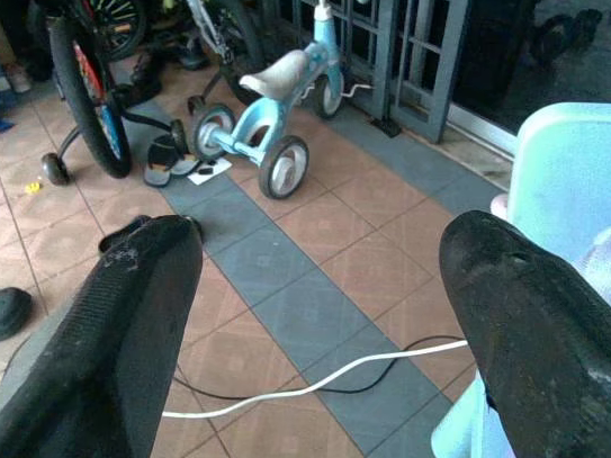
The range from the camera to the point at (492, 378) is 0.081 m.
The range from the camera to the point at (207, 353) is 0.937 m.
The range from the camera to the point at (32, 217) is 1.208 m.
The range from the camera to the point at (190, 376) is 0.909 m.
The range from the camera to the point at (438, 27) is 1.154 m.
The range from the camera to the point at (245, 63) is 1.410 m.
